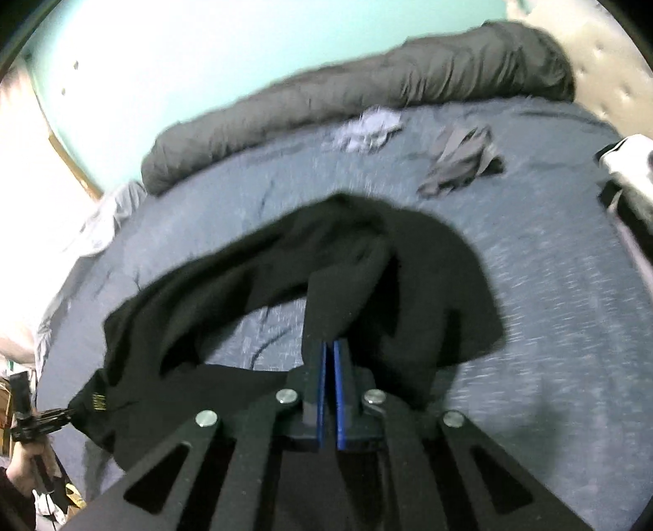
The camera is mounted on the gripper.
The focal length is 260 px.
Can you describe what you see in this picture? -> Your gripper is over a bed with a blue-grey cover, where a black garment lies spread out near two small crumpled cloths and a long grey rolled bundle, while another gripper held by a hand is at the left.
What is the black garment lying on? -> A bed with a blue-grey cover
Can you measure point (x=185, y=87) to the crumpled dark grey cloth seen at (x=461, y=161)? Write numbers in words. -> one thousand two hundred sixty-six millimetres
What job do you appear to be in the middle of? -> Handling or folding a black garment
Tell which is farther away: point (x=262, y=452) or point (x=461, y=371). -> point (x=461, y=371)
